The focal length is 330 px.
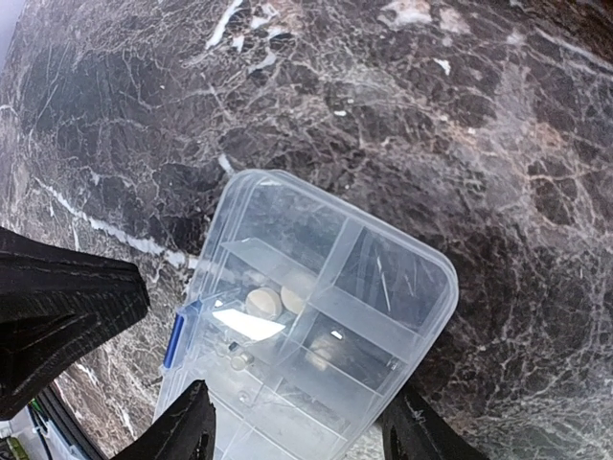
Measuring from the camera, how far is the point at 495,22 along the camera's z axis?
73 mm

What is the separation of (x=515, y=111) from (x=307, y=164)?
0.216 ft

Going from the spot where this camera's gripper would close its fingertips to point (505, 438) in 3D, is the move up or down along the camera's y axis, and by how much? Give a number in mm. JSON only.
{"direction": "down", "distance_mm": 17}

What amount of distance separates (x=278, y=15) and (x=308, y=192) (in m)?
0.068

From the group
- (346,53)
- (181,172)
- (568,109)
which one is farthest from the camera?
(181,172)

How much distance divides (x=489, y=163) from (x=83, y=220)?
7.85 inches

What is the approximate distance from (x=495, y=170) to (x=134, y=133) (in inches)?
5.89

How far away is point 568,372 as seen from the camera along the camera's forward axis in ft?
0.229

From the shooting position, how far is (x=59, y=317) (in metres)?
0.087

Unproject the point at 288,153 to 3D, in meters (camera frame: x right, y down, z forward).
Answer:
(-0.003, -0.025, 0.105)

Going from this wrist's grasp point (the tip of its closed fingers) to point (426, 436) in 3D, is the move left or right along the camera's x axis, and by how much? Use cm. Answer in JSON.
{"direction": "right", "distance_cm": 3.0}

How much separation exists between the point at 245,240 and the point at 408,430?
0.257 ft

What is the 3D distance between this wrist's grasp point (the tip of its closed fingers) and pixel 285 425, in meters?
0.027

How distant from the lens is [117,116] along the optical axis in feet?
0.480

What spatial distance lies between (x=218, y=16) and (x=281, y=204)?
0.086 metres

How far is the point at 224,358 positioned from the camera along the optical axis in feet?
0.380

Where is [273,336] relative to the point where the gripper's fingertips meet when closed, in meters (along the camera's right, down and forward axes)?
(-0.008, -0.016, 0.013)

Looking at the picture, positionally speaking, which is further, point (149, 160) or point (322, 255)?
point (149, 160)

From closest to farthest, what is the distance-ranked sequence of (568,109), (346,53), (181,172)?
(568,109)
(346,53)
(181,172)

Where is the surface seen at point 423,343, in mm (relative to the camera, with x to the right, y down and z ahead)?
(37, 33, 88)

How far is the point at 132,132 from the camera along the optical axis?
141 mm

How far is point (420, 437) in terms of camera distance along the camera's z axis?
0.065 metres

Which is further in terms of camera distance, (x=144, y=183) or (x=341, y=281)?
(x=144, y=183)

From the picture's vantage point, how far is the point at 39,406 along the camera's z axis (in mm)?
272

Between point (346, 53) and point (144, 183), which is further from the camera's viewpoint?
point (144, 183)

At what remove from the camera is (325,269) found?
0.098 metres

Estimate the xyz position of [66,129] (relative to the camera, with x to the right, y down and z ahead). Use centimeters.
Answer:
(-15.4, -6.7, 17.4)
